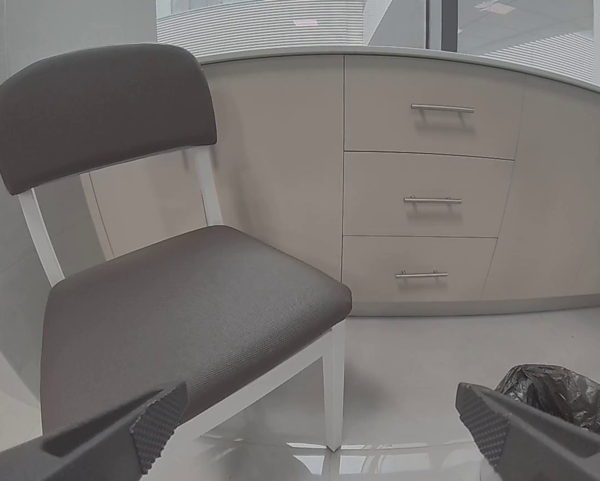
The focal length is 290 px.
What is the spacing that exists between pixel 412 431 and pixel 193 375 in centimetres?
58.3

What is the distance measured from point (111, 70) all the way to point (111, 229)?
586 mm

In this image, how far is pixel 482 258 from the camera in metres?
0.75

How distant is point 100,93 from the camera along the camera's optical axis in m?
0.39

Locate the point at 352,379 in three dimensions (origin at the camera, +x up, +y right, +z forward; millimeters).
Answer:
(-377, 142, 732)

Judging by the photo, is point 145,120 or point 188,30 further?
point 188,30

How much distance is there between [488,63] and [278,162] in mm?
551

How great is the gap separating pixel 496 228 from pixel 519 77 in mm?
401

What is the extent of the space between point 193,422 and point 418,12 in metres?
1.42

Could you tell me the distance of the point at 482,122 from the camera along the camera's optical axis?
59.1cm

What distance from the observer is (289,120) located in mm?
649

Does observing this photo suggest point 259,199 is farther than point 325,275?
Yes

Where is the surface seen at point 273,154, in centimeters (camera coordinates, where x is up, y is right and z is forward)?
(21.0, -6.5, 69.0)

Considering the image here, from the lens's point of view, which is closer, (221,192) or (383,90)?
(383,90)

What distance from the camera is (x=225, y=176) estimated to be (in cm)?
72.8

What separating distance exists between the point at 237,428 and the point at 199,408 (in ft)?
1.57

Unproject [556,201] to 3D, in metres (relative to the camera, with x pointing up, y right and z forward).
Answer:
(0.114, 0.728, 0.644)

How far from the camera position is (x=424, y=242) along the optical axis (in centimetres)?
75.0

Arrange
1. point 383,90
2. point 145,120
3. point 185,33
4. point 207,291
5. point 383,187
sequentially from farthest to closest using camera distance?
1. point 185,33
2. point 383,187
3. point 383,90
4. point 145,120
5. point 207,291

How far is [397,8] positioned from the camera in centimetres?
92.9

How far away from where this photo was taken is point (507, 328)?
32.63 inches

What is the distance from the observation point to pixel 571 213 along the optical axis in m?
0.65

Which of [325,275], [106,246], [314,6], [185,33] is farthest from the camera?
[185,33]
